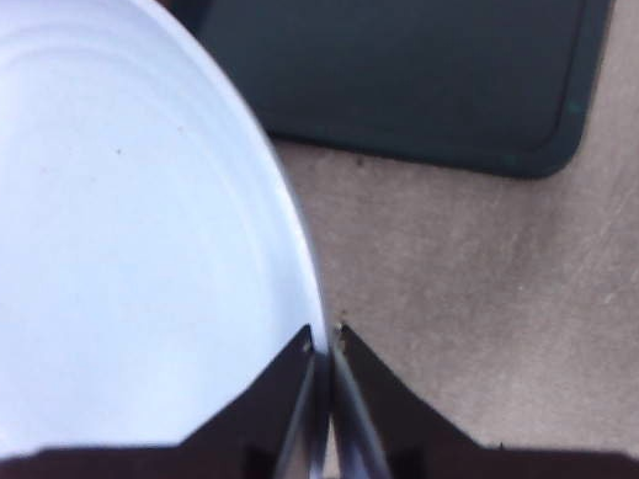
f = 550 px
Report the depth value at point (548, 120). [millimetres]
Approximately 292 millimetres.
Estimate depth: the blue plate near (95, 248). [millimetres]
Approximately 175 millimetres.
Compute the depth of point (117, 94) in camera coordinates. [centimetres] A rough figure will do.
Approximately 16 centimetres.
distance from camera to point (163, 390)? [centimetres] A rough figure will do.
Approximately 18 centimetres.
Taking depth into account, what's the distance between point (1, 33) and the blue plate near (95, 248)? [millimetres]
Approximately 67 millimetres.
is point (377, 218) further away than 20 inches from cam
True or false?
False.
